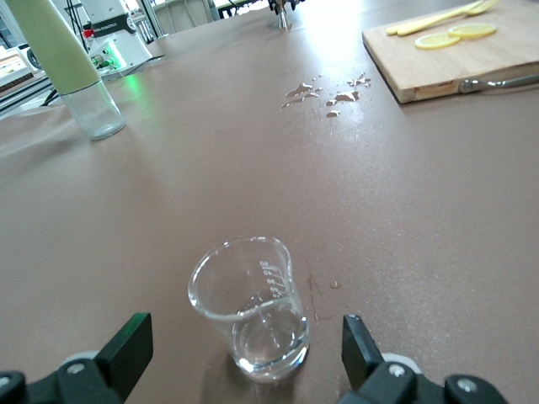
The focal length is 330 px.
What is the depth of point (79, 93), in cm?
51.7
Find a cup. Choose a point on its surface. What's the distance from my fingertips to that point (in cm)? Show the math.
Where the fingertips would meet: at (250, 322), depth ≈ 16.4 cm
Cup: at (242, 288), depth ≈ 21.6 cm
Forward = object depth − fingertip depth = 21.6 − 16.4 = 5.2 cm
Right of the fingertips ≈ -0.9 cm
Down from the fingertips ≈ -0.4 cm
Straight-line distance = √(forward² + right² + down²) = √(5.2² + (-0.9)² + (-0.4)²) = 5.3 cm
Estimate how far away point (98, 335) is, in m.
0.216
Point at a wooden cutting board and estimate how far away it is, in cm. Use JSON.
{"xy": [418, 75], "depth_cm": 38.0}
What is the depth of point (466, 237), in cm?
20.3
